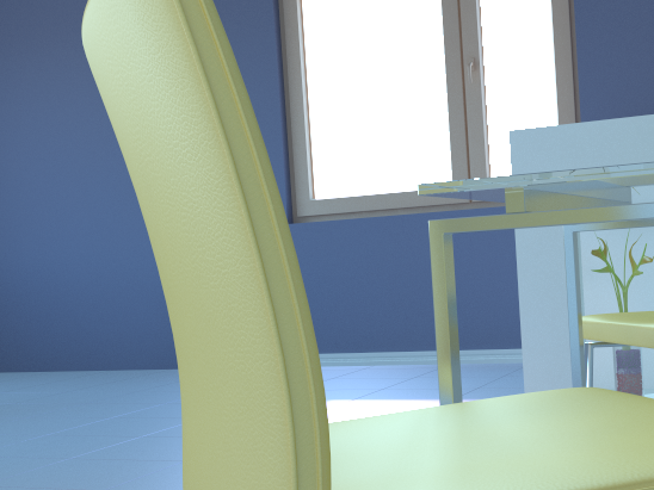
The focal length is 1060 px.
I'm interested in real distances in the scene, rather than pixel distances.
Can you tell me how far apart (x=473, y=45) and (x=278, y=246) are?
14.7ft

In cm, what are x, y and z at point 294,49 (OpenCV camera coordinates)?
(-16, -97, 529)

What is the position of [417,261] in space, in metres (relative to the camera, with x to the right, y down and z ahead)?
(0.42, 0.08, 4.97)

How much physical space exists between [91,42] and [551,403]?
487 millimetres

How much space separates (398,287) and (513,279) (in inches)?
22.3

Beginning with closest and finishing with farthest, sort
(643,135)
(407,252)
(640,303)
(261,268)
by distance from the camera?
(261,268) < (643,135) < (640,303) < (407,252)

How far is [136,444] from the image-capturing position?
3.20 metres

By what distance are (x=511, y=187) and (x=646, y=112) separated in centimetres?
370

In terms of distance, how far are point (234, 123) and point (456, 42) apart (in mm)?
4499

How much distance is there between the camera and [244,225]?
1.84ft

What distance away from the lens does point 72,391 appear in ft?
15.8

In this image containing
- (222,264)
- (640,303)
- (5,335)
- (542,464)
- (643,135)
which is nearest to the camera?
(222,264)

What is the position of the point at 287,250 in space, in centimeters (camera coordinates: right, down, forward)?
(-2, 0, 56)

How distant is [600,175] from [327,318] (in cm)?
420

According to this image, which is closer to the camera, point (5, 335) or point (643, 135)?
point (643, 135)

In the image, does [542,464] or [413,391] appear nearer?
[542,464]

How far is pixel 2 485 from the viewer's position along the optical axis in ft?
8.80

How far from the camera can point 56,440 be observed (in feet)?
11.1

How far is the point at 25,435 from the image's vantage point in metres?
3.53

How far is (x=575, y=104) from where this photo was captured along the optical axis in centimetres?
471

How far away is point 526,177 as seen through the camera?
1.03 metres

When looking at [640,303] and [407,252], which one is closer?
[640,303]

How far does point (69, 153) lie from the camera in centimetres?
583
